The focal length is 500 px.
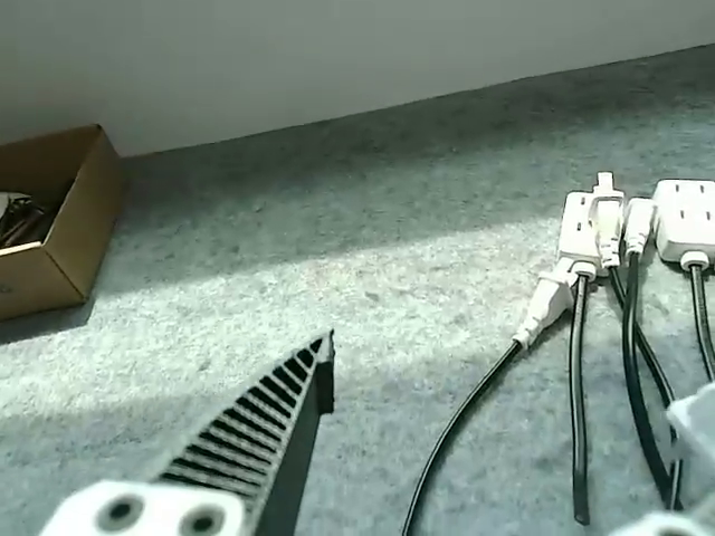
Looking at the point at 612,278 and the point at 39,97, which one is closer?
the point at 612,278

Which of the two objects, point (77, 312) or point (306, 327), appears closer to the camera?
point (306, 327)

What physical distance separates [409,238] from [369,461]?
0.452ft

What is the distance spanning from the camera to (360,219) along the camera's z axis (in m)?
0.327

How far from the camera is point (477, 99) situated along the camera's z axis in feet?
1.321

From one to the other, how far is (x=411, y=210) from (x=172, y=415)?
18.3 cm

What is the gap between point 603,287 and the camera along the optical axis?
0.832ft

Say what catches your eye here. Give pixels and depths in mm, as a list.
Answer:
- white plug [547, 304]: 247 mm

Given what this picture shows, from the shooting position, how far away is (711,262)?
0.248 metres

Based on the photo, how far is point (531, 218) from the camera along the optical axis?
0.299m

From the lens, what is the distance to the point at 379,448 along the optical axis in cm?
21.8

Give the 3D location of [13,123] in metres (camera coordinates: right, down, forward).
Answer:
(-0.287, -0.122, 0.423)

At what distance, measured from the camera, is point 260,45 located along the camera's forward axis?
396 millimetres

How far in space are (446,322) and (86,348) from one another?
205 millimetres

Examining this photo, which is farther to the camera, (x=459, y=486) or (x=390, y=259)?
(x=390, y=259)

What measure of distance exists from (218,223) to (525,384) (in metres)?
0.229

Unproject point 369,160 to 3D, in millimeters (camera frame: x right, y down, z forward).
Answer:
(9, -80, 372)

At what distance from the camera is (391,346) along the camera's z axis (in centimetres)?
25.3
